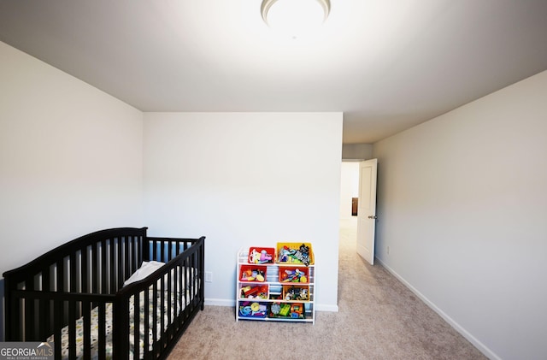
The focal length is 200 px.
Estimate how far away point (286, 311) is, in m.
2.166
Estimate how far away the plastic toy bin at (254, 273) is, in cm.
228.9
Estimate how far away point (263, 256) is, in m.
2.264
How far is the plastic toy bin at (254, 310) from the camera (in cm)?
216.0
